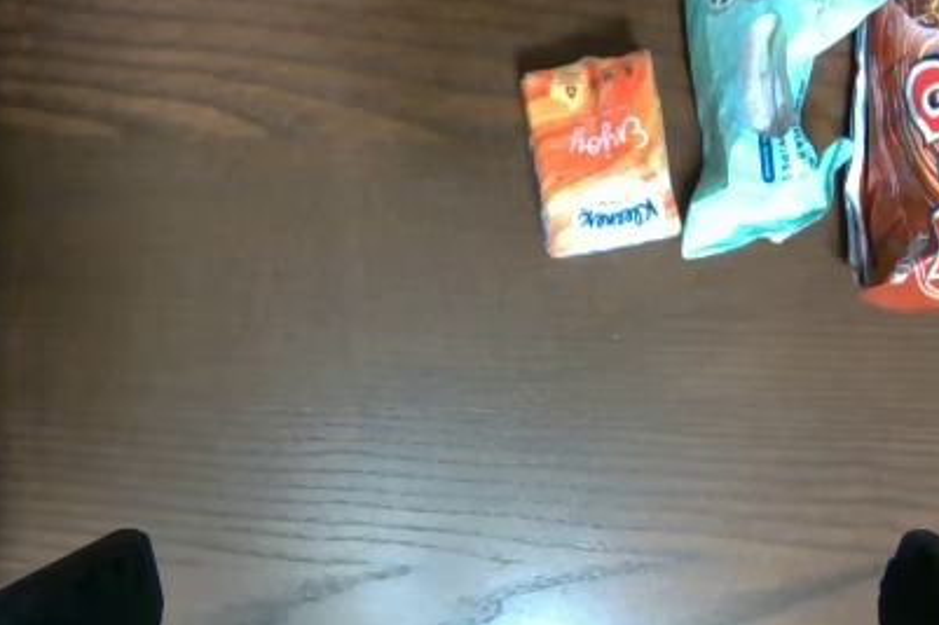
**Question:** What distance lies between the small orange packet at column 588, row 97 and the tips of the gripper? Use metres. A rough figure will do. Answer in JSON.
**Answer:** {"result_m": 0.23}

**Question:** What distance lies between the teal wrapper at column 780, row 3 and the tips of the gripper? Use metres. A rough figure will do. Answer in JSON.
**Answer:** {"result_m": 0.26}

